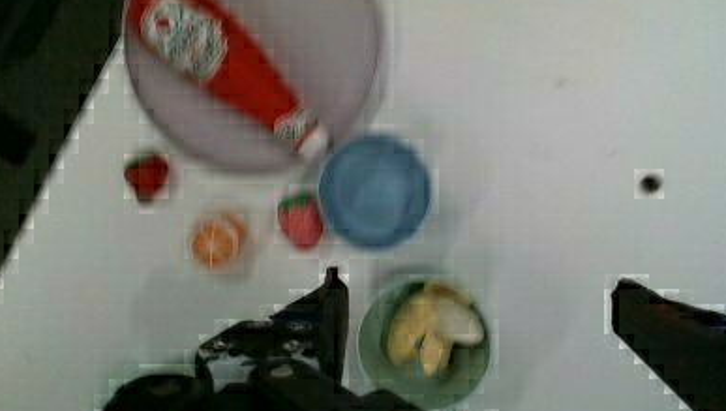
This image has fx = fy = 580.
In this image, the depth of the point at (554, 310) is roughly 22.9 inches.
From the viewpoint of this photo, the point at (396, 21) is 22.5 inches away.
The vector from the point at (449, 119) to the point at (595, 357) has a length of 11.0 inches.
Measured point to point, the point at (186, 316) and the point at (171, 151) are 6.3 inches apart.
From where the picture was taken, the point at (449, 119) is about 22.5 inches away.
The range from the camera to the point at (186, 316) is 22.1 inches.
